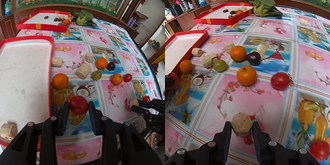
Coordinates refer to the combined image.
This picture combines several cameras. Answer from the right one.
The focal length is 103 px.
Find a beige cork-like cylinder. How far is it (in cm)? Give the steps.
Location: (241, 124)
Edge pixels: (236, 114), (247, 135)
Apparent span = sqrt((247 - 236)^2 + (135 - 114)^2) = 24 px
Physical span ≈ 2.7 cm
Depth = focal length * physical span / apparent span = 103 * 2.7 / 24 = 11.6 cm
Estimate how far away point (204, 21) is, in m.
0.350
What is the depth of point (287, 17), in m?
0.305
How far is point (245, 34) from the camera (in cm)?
26.4
